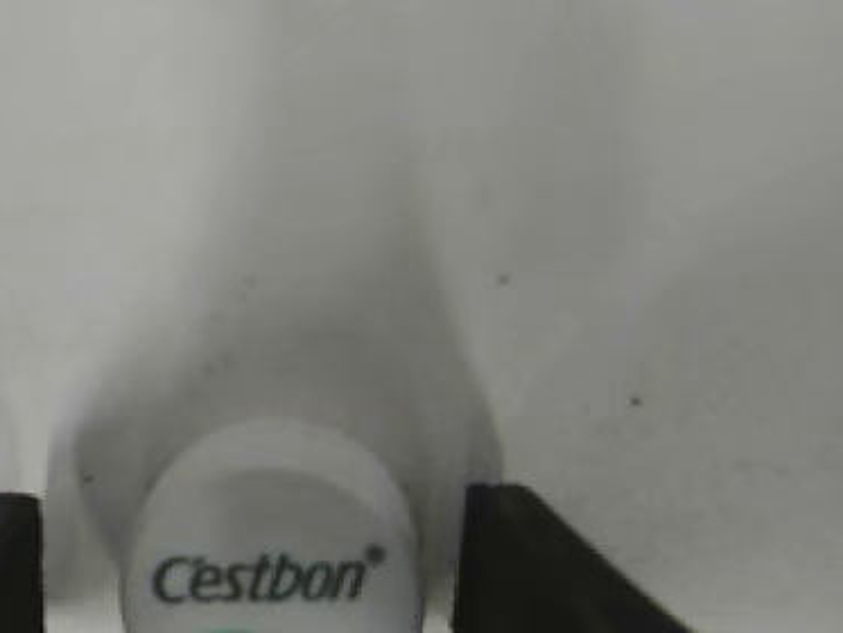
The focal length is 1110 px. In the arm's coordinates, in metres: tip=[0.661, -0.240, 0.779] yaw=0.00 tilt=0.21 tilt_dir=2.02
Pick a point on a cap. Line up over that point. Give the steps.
Cap: pixel (265, 607)
Going straight down, the gripper lands at: (259, 570)
Error right in the picture ≈ 0.002 m
Error up in the picture ≈ 0.006 m, after correcting for the viewing angle (in raw pixels, the point is below the landing spot)
Picture right, in the arm's axes = (cos(yaw), sin(yaw)) = (cos(0.00), sin(0.00)) = (1.000, 0.000)
Picture up, in the arm's axes = (-sin(yaw), cos(yaw)) = (0.000, 1.000)
Move = error right * picture right + error up * picture up = 0.002 * (1.000, 0.000) + 0.006 * (0.000, 1.000) = (0.002, 0.006) m
New position = tip + move = (0.661, -0.240) + (0.002, 0.006) = (0.663, -0.234) m
Distance to move = sqrt(0.002^2 + 0.006^2) = 0.006 m
Lined up already (within 0.02 m)? 0.006 < 0.02, so yes
